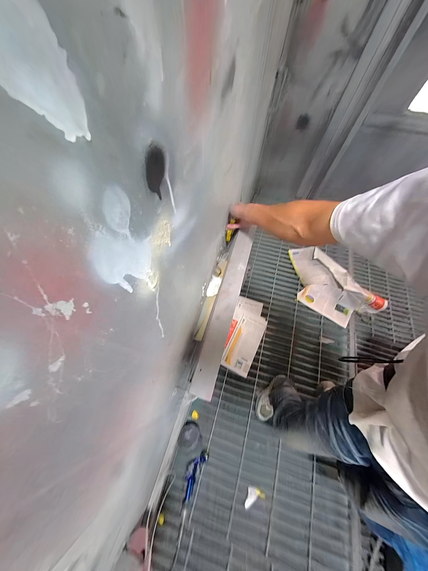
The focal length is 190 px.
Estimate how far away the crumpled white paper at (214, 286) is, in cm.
60.7
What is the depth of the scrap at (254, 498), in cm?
95.3
